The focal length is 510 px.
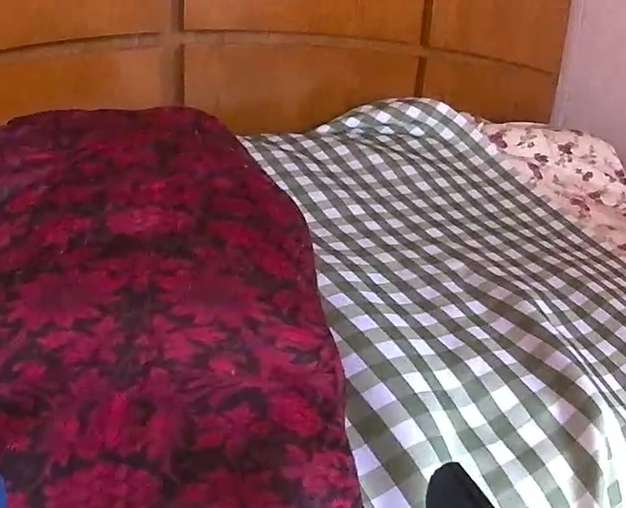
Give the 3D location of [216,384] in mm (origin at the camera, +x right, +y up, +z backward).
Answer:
(-29, -39, -149)

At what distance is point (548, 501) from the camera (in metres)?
0.236

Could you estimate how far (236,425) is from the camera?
142 mm

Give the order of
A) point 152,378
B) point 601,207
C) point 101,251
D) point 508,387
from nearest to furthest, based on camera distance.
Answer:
point 152,378 < point 101,251 < point 508,387 < point 601,207

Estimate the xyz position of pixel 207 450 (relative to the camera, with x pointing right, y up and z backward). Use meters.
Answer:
(-0.029, -0.055, -0.135)

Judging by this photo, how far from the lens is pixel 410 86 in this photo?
827 mm

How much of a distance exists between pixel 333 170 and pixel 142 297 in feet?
1.420

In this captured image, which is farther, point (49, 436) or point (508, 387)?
point (508, 387)

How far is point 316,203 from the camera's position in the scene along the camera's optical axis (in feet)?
1.673

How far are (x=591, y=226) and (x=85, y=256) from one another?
0.616 meters

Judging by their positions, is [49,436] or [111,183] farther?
[111,183]

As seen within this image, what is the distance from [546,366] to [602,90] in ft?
2.693

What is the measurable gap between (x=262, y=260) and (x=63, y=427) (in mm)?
99

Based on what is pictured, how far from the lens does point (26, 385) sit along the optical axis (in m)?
0.128

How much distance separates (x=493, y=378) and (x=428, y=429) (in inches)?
2.99

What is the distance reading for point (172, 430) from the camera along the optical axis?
135 millimetres

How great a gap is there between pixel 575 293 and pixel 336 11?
0.518 meters

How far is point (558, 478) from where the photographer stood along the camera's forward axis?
24.7 cm

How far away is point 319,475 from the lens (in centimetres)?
13.9

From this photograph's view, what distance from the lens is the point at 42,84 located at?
1.747ft

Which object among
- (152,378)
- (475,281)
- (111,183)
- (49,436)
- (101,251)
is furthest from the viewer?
(475,281)

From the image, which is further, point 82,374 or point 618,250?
point 618,250

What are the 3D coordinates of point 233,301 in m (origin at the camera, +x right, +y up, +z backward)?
(-0.026, -0.016, -0.170)
